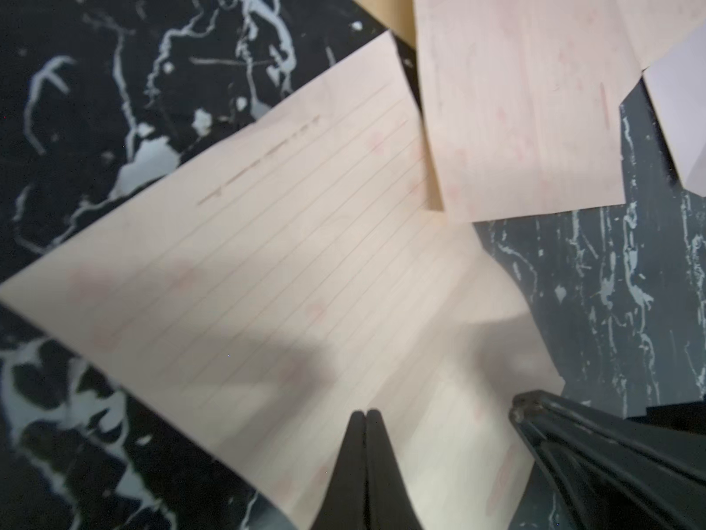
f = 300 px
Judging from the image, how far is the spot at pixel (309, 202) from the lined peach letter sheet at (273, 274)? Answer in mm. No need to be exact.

30 millimetres.

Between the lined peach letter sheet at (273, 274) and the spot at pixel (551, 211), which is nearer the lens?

The lined peach letter sheet at (273, 274).

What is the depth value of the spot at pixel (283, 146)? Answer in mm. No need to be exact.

114 millimetres.

